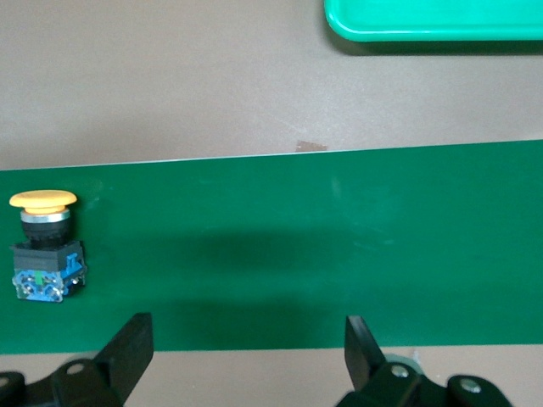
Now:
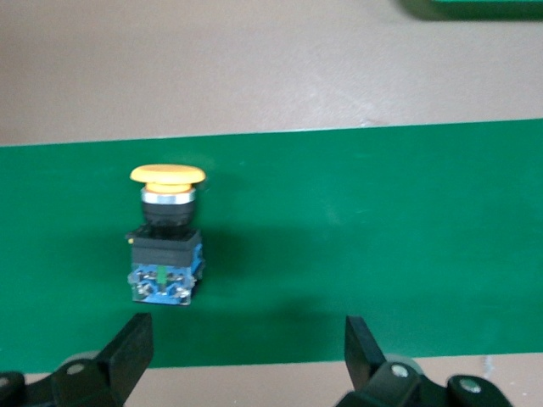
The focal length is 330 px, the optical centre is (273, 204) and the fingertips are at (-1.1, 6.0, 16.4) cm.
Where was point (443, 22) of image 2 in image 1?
[367, 56]
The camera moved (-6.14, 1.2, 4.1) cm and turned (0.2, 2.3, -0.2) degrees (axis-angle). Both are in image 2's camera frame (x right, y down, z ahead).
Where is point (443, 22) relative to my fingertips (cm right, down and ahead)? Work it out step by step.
Same point in image 1: (367, 56)
Lens distortion: small
Without the rotation = (367, 56) rotated by (-0.2, -2.3, 0.2) degrees = (353, 59)
Shift in x = 353 − 443 = -90 px
Pixels from centre = 353 − 273 = 80 px
Depth = (focal length × move right − pixels from centre × move ahead) ÷ shift = (330 × (-6.14) − 80 × 4.1) ÷ (-90) = (-2026.2 − 328) ÷ (-90) = -2354.2 ÷ (-90) = 26.2 cm
Right of the camera ≈ 13.7 cm
Down from the camera ≈ -14.7 cm
Offset = (right, down, depth) − fingertips = (13.7, -14.7, 26.2) − (-1.1, 6.0, 16.4) = (14.8, -20.7, 9.8) cm
Is that point where the fingertips would close? no
